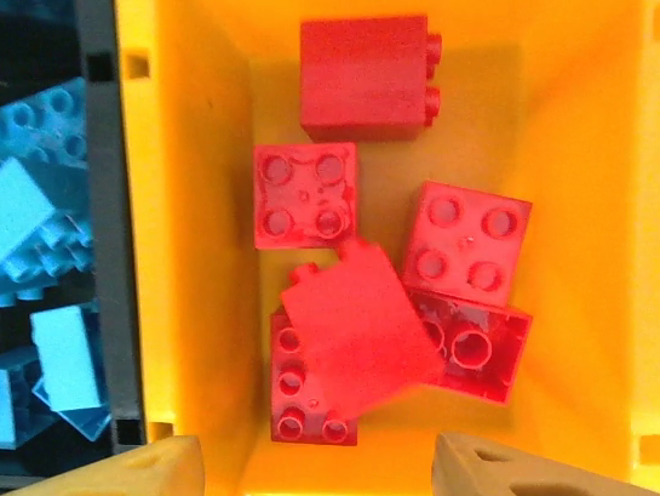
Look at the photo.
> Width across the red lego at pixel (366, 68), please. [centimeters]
3.8 cm.
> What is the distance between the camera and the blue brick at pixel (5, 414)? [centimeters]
17.7 cm.
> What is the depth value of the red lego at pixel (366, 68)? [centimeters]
14.1 cm.
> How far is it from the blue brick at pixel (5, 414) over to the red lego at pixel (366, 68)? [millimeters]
176 mm.
